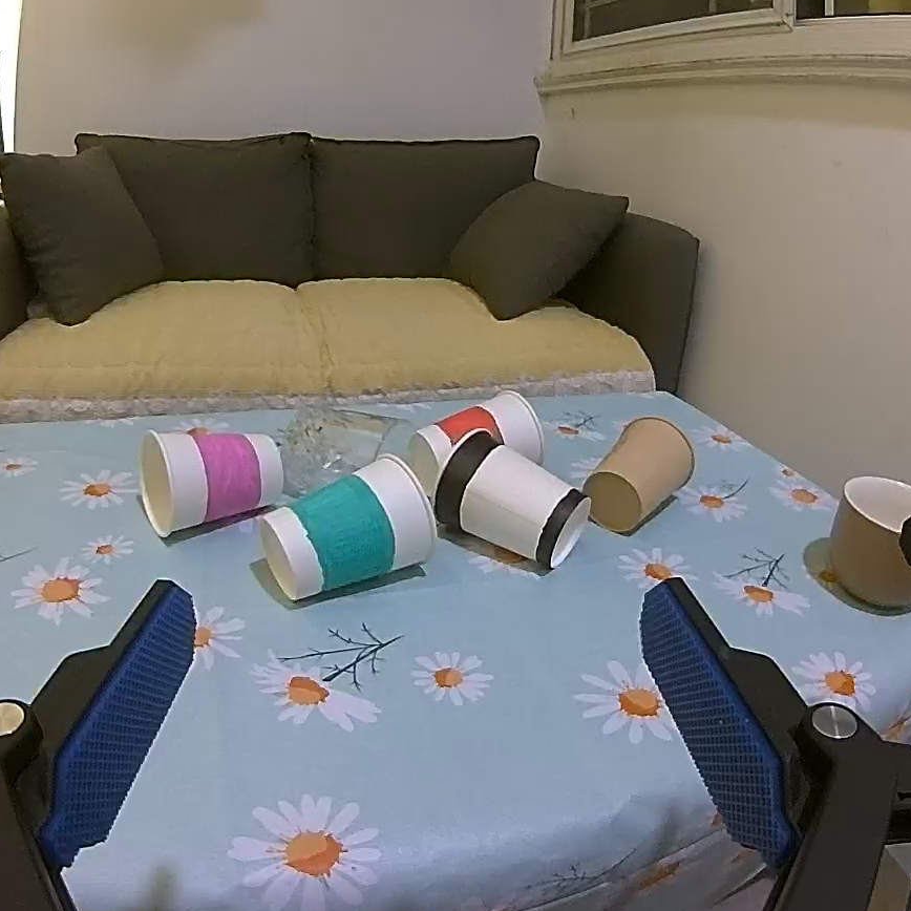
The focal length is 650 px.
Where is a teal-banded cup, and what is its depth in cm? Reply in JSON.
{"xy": [363, 527], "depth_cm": 36.5}
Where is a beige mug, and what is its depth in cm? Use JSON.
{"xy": [865, 550], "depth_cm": 35.8}
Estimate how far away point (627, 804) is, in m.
0.242
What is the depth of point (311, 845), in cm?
21.7
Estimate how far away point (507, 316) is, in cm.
114.1
